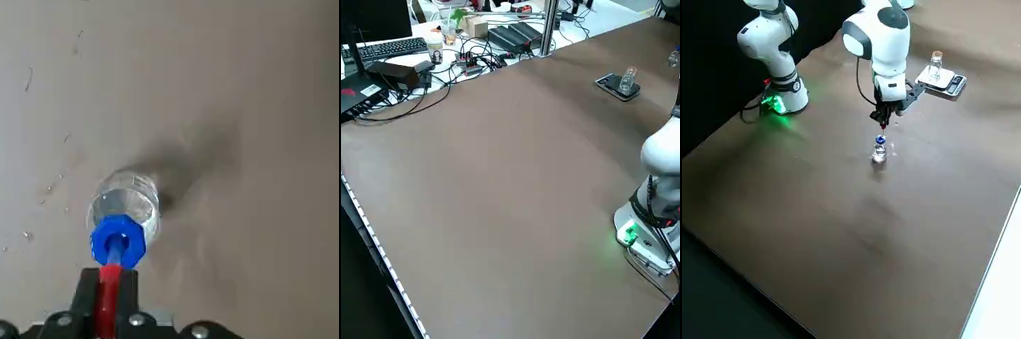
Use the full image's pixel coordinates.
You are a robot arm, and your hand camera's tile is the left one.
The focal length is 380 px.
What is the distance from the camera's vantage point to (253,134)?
0.337 meters

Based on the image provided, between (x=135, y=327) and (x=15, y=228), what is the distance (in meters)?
0.272

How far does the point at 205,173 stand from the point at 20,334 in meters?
0.249

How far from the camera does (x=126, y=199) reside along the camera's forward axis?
282 mm

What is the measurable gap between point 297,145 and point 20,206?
0.831 ft

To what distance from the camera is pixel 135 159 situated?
33.5cm

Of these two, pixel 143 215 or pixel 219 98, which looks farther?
pixel 219 98

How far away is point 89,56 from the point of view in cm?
31.1

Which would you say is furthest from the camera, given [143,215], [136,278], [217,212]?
[217,212]

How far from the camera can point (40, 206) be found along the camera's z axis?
34.0cm

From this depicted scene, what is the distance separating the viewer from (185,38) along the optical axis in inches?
12.34

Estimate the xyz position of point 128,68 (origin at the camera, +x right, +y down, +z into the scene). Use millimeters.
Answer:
(-35, -85, 316)

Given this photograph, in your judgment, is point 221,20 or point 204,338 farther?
point 221,20

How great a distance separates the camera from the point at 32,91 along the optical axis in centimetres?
31.4

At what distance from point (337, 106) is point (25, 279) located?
32.3 cm

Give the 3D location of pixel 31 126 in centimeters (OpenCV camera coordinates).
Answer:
(-12.0, -3.7, 32.2)

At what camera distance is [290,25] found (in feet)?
1.041
